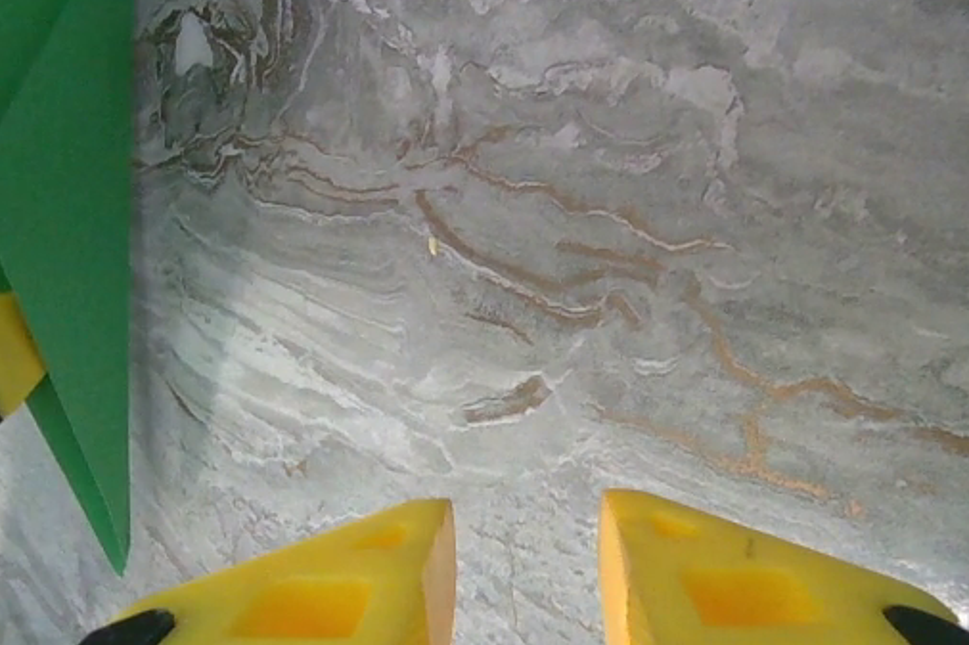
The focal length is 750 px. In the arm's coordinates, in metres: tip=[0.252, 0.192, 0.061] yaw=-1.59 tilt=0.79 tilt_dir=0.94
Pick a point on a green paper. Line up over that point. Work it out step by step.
Green paper: at (16, 25)
Spot straight below the gripper: (698, 444)
Offset right in the image ~ -0.209 m
Offset up in the image ~ 0.105 m
Image right, in the arm's axes = (cos(yaw), sin(yaw)) = (cos(-1.59), sin(-1.59)) = (-0.019, -1.000)
Image up, in the arm's axes = (-sin(yaw), cos(yaw)) = (1.000, -0.019)
Move = offset right * image right + offset up * image up = -0.209 * (-0.019, -1.000) + 0.105 * (1.000, -0.019) = (0.109, 0.207) m
Goal = tip + move = (0.252, 0.192) + (0.109, 0.207) = (0.361, 0.399) m
Length of the move = sqrt(0.109**2 + 0.207**2) = 0.234 m
Lined up before the move (within 0.02 m)? 0.234 >= 0.02, so no
